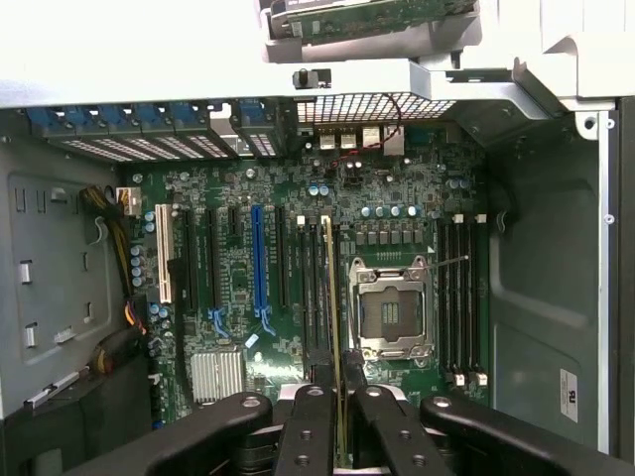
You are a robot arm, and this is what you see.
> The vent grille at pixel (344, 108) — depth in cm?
27.7
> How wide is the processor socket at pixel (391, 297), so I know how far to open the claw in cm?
7.3
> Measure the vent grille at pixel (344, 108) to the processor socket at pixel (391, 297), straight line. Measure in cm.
17.1
